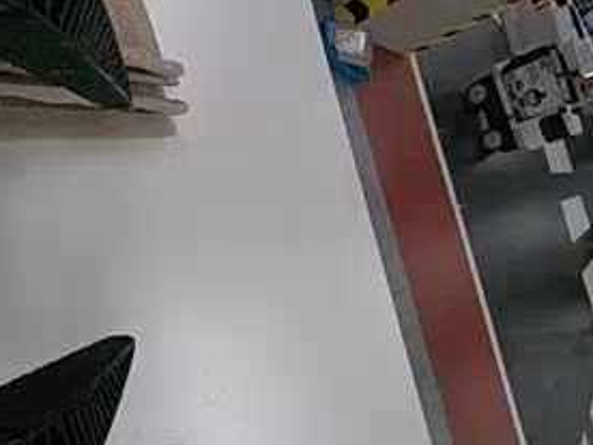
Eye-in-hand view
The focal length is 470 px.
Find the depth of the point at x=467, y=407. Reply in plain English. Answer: Around 2.36 m.
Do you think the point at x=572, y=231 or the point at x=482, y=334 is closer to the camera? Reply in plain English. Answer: Pretty sure it's the point at x=482, y=334.
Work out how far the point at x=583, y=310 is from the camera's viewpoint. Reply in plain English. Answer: Roughly 5.29 m from the viewpoint.
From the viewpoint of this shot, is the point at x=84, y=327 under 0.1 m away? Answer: no
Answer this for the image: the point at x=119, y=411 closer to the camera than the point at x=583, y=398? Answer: yes
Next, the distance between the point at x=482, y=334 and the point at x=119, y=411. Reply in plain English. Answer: They're about 2.86 m apart.
